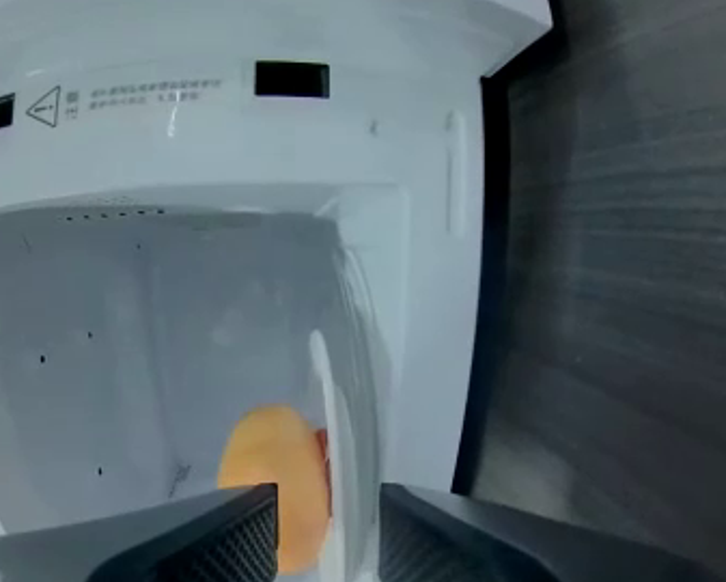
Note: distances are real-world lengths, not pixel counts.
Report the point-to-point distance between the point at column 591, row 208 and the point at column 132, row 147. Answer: 0.143 m
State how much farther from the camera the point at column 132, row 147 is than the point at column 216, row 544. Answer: 0.027 m
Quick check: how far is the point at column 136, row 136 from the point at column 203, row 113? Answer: 0.022 m
